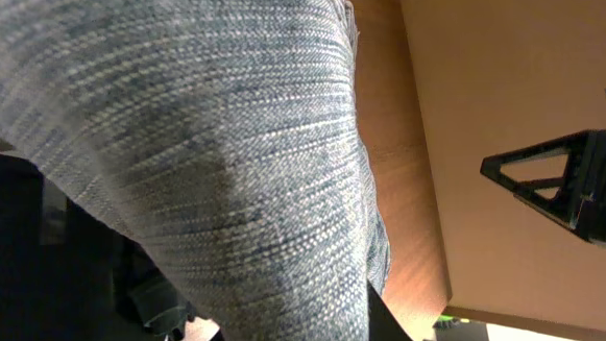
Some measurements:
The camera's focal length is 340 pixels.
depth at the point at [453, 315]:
78.1 cm.
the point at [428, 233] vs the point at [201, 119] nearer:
The point at [201, 119].
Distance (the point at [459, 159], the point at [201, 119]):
76.9 cm.
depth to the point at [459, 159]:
73.9 cm.
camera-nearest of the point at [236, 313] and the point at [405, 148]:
The point at [236, 313].
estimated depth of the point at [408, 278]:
65.1 cm.
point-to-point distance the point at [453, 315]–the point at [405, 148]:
42.1 cm.
